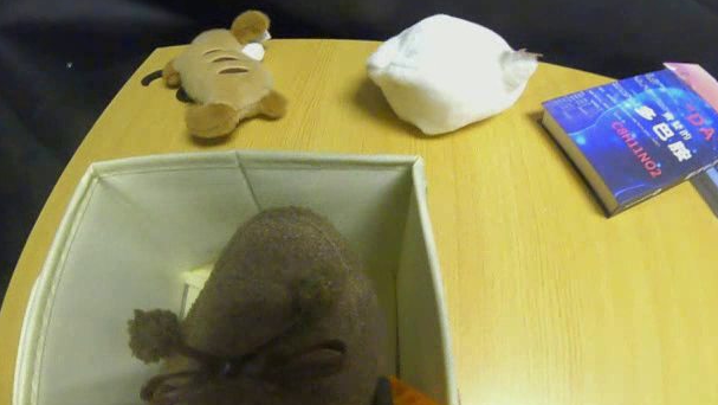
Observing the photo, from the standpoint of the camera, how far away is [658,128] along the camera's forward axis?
37.4cm

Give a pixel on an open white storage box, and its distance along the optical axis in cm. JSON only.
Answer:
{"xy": [75, 283], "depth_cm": 17.3}

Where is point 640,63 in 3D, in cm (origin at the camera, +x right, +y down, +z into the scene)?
(56.1, -33.6, 58.4)

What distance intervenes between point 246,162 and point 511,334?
0.27 m

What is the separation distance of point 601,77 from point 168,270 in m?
0.72

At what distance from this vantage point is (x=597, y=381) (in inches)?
10.39

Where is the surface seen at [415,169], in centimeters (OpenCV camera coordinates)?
(2.8, -1.9, 19.2)

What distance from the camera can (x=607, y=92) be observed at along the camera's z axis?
420 millimetres

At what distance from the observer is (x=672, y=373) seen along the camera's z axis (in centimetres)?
25.3

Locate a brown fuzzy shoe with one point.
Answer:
(288, 320)

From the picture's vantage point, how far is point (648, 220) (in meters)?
0.37

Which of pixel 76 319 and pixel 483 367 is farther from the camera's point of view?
pixel 483 367

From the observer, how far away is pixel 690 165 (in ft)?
1.11

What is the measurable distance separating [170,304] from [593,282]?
1.252ft

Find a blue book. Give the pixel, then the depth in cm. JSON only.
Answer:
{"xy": [636, 136], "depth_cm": 37.6}

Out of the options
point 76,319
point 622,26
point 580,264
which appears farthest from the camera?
point 622,26

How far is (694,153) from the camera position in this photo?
34.2cm

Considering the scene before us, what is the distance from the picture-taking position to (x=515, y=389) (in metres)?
0.27

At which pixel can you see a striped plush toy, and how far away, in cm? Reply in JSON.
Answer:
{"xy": [222, 77], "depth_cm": 41.6}

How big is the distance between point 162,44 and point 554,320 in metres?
0.78
